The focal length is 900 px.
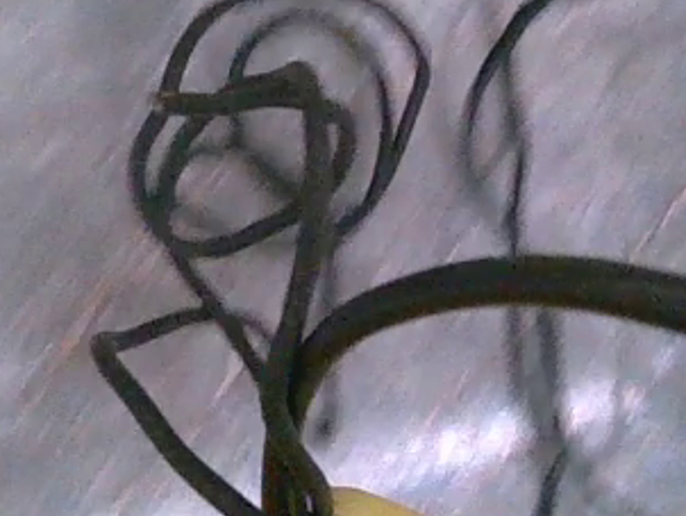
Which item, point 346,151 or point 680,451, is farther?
point 680,451

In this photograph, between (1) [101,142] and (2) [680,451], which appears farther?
(2) [680,451]

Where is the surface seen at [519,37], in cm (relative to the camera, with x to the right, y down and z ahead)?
(2.4, -3.0, 12.2)

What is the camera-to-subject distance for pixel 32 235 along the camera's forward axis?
117 millimetres

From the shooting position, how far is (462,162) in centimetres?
12.5

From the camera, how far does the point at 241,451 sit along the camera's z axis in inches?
5.13

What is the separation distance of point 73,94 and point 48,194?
14 millimetres

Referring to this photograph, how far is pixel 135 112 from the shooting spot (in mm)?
115

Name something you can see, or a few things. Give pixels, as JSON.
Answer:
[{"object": "thicker black lead", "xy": [662, 310]}]

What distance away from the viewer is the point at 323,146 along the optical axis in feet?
0.392

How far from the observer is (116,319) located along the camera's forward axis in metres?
0.122

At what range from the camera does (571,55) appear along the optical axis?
0.123 m

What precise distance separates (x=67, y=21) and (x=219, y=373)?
0.052 metres

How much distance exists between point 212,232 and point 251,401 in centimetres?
2.5

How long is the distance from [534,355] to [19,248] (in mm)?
75

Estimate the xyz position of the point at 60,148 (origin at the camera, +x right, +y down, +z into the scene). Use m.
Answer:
(-0.037, -0.014, 0.115)

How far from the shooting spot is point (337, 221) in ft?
0.406
